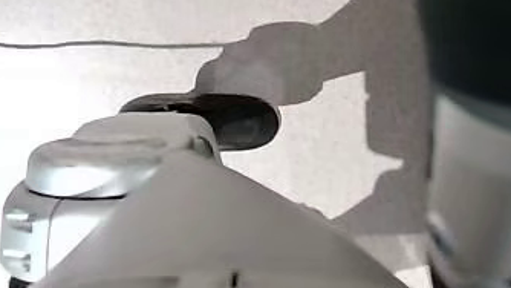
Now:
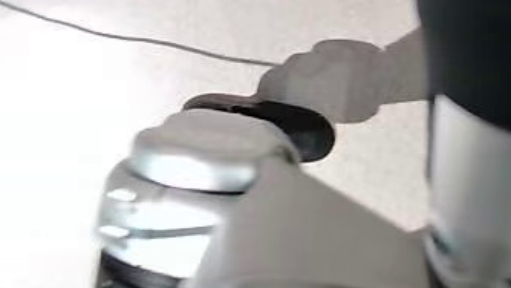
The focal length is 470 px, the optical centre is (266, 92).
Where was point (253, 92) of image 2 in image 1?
[191, 87]
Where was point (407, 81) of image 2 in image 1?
[342, 53]
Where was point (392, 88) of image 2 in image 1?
[328, 61]
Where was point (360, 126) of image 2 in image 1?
[303, 105]
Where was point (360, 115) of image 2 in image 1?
[301, 94]
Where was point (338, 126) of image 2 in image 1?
[281, 108]
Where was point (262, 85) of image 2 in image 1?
[199, 78]
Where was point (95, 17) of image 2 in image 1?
[11, 35]
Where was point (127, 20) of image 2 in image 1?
[46, 33]
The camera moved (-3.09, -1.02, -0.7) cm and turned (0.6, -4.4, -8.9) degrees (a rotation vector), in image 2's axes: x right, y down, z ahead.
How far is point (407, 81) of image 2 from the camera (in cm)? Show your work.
Same point in image 1: (342, 53)
Lens distortion: small
With the camera's turn undone = (342, 53) rotated by (-0.6, 4.4, 8.9) degrees = (384, 73)
Shift in x = 384 - 407 = -23 px
Pixels from centre = 384 - 266 = 118 px
Depth = (focal length * move right - pixels from centre * move ahead) / shift = (470 * (-3.09) - 118 * (-0.7)) / (-23) = (-1452.3 - (-82.6)) / (-23) = -1369.7 / (-23) = 59.6 cm
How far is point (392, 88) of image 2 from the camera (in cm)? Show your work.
Same point in image 1: (328, 61)
Lens distortion: small
With the camera's turn undone = (328, 61) rotated by (-0.6, 4.4, 8.9) degrees = (369, 78)
Shift in x = 369 - 392 = -23 px
Pixels from centre = 369 - 266 = 103 px
Depth = (focal length * move right - pixels from centre * move ahead) / shift = (470 * (-3.09) - 103 * (-0.7)) / (-23) = (-1452.3 - (-72.1)) / (-23) = -1380.2 / (-23) = 60.0 cm
